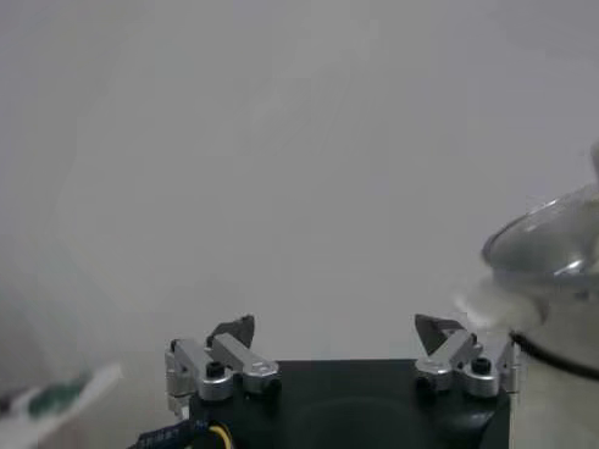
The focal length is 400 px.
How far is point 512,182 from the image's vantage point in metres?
0.57

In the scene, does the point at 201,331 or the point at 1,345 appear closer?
the point at 201,331

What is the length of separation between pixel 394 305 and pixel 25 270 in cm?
65.1

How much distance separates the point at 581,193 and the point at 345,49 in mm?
371

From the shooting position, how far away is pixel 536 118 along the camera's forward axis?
21.79 inches

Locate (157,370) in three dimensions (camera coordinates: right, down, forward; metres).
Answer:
(-0.246, 0.254, 0.703)

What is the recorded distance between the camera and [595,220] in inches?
15.57

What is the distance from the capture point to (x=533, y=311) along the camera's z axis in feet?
0.88

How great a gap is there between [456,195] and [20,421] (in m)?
0.64

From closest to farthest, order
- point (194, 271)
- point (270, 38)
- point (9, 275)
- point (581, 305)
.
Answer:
1. point (581, 305)
2. point (270, 38)
3. point (194, 271)
4. point (9, 275)

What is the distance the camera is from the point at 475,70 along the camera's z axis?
563 mm

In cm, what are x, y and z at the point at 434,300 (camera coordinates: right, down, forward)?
(20.8, 11.7, 60.7)

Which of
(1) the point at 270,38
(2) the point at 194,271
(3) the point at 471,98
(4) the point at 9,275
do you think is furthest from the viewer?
(4) the point at 9,275

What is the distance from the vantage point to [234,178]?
0.64 m

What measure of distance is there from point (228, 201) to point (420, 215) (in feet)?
0.98

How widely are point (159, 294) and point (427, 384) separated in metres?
0.61

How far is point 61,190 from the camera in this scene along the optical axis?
702 millimetres

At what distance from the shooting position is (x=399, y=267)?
2.004 ft

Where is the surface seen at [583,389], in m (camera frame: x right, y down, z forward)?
(0.186, 0.108, 0.251)

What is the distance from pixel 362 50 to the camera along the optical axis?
0.59 meters

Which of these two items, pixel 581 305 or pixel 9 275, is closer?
pixel 581 305

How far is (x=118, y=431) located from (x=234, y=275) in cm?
37.3

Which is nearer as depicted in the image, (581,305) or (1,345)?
(581,305)
